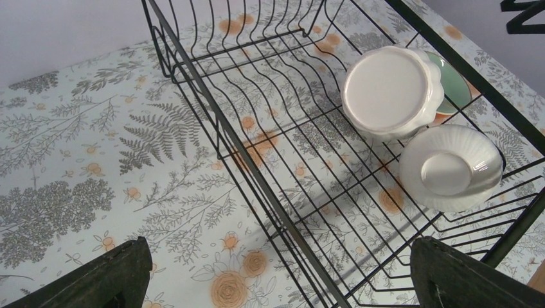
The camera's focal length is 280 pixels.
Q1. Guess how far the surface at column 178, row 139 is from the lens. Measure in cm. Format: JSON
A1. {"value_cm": 38.3}

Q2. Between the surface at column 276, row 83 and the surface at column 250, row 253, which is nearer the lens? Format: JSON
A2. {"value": "surface at column 250, row 253"}

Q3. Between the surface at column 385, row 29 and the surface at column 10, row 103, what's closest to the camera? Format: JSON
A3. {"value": "surface at column 10, row 103"}

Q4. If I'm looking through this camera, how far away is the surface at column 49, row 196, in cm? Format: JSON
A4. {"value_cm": 31.7}

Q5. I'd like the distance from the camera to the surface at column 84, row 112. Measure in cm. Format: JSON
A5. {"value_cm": 37.3}

